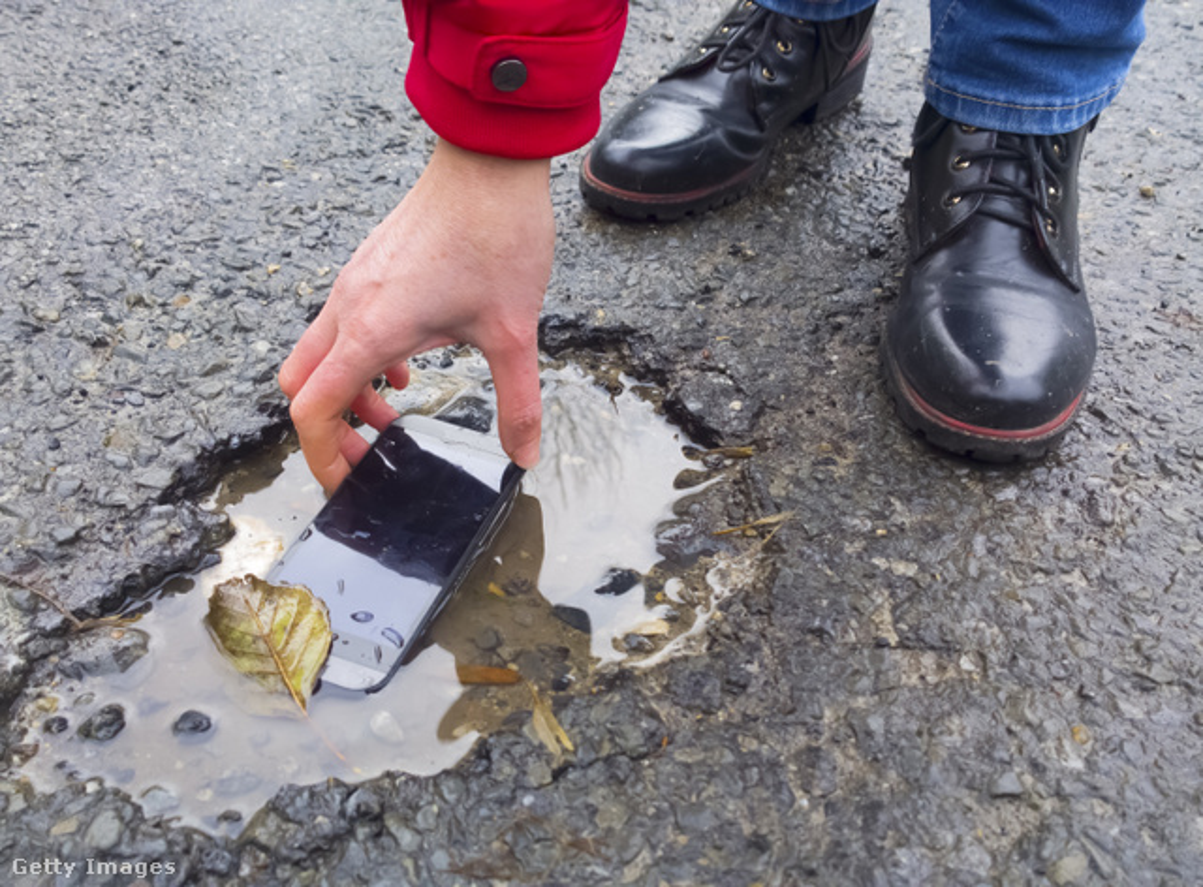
| the smartphone at <399, 542> width (real) | 7.3 centimetres |
| the leaf debris in water at <271, 634> breadth | 5.8 centimetres |
| proximity winner the boot toe cap at <997, 363> vs the leaf debris in water at <271, 634> | The leaf debris in water |
| true-size winner the boot toe cap at <997, 363> vs the smartphone at <399, 542> | The smartphone |
| the black leather boot at <989, 290> breadth | 9.8 centimetres |
